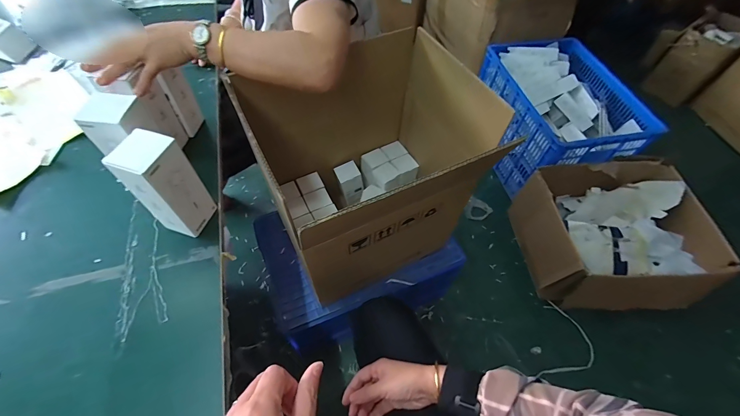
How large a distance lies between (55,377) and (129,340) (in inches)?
3.31

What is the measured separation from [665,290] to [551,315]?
1.190 feet

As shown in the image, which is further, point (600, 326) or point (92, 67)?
point (600, 326)

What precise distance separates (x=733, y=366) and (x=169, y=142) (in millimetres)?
1794

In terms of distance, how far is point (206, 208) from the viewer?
53.5cm

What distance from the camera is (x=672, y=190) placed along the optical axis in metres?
1.21

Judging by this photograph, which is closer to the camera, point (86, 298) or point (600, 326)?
point (86, 298)

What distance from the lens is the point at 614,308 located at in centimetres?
108.6

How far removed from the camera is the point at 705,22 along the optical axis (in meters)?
1.87

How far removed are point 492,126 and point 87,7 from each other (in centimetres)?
102.1

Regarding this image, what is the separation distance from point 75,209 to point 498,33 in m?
1.64

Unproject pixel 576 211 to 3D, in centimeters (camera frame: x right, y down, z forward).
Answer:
(87.1, 1.3, 133.2)

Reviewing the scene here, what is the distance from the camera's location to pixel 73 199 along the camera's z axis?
55.6 centimetres

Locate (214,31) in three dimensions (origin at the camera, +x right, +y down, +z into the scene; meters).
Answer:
(-0.245, -0.279, 0.499)

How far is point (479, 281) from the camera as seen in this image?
124.3 cm

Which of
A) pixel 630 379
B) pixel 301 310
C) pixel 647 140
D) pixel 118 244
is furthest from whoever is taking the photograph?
pixel 647 140

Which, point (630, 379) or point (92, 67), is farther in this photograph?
point (630, 379)

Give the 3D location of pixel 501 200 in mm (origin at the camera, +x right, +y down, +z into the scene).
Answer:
(628, -37, 1505)

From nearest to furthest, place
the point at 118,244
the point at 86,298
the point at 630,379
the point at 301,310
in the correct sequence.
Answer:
the point at 86,298 < the point at 118,244 < the point at 301,310 < the point at 630,379

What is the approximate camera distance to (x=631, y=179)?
131.8cm

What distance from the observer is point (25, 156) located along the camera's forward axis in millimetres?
587

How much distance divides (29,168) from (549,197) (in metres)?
1.38

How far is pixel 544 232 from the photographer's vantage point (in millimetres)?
1112
